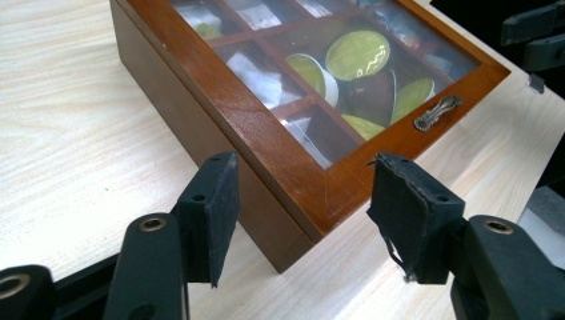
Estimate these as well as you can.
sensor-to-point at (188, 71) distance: 0.145 metres.
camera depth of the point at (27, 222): 0.139 metres.
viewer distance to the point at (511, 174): 0.277 metres.
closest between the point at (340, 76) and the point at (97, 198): The point at (97, 198).
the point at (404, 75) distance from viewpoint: 0.221 metres.
